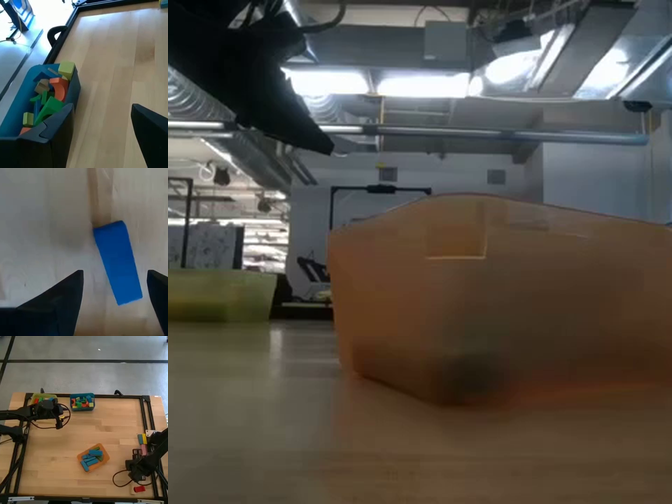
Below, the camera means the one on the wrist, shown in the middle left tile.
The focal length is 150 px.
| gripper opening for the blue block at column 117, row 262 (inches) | 1 |
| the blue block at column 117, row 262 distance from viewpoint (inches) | 5 |
